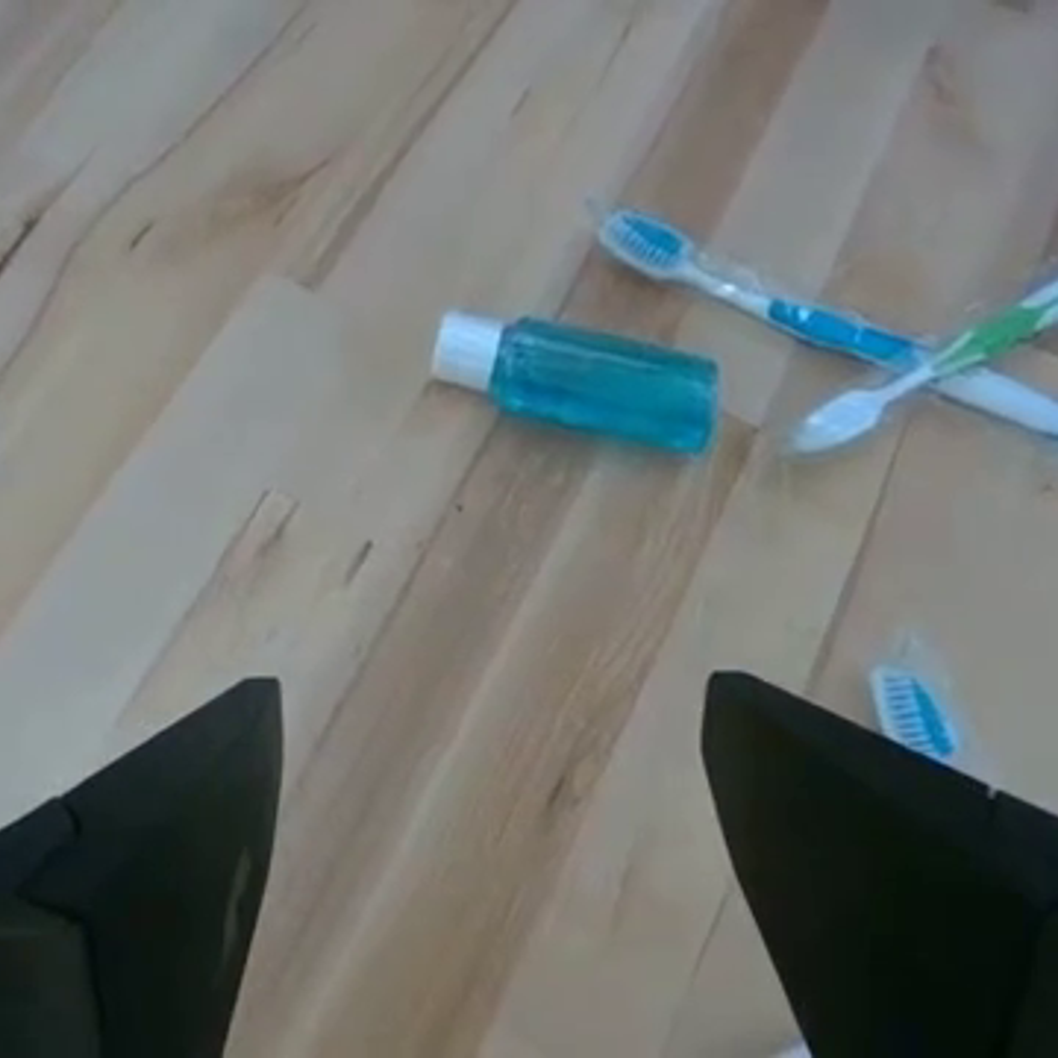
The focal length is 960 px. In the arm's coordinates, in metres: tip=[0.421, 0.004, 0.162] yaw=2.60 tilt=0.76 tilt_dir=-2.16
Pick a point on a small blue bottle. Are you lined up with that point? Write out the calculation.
Small blue bottle: pixel (586, 377)
Going straight down, the gripper lands at: (431, 848)
Error right in the picture: about 0.049 m
Error up in the picture: about 0.139 m
Picture right, in the arm's axes = (cos(yaw), sin(yaw)) = (cos(2.60), sin(2.60)) = (-0.857, 0.516)
Picture up, in the arm's axes = (-sin(yaw), cos(yaw)) = (-0.516, -0.857)
Move = error right * picture right + error up * picture up = 0.049 * (-0.857, 0.516) + 0.139 * (-0.516, -0.857) = (-0.114, -0.094) m
Goal = tip + move = (0.421, 0.004) + (-0.114, -0.094) = (0.307, -0.090) m
Distance to move = sqrt((-0.114)^2 + (-0.094)^2) = 0.148 m
Lined up (within 0.02 m)? 0.148 >= 0.02, so no
